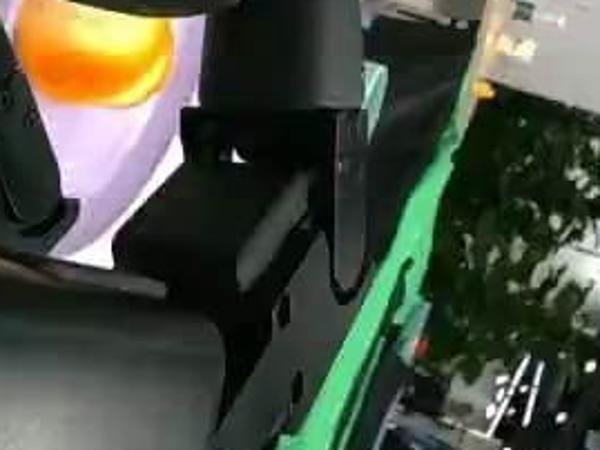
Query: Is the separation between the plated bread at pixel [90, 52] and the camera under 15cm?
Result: No
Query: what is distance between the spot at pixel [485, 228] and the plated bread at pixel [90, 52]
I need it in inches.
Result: 141.6in
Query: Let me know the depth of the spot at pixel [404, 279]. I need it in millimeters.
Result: 1263mm
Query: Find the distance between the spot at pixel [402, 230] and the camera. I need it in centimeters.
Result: 109.5cm
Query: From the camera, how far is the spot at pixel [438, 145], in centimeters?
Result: 114.3cm
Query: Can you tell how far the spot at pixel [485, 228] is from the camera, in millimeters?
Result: 3813mm
